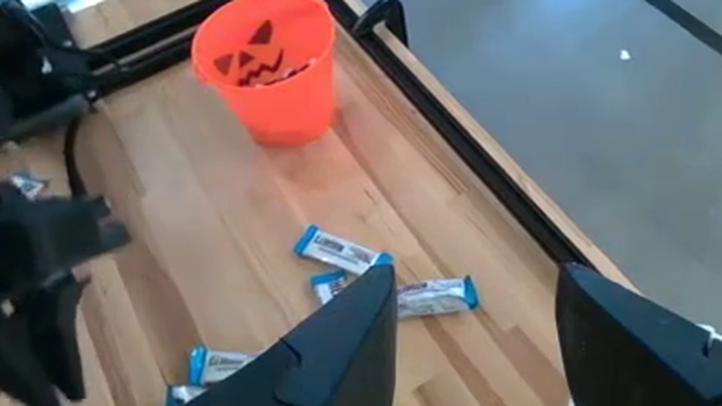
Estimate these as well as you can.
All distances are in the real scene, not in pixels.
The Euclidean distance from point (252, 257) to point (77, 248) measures 0.249 m.
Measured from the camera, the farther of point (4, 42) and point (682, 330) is point (4, 42).
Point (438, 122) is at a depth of 0.665 m.
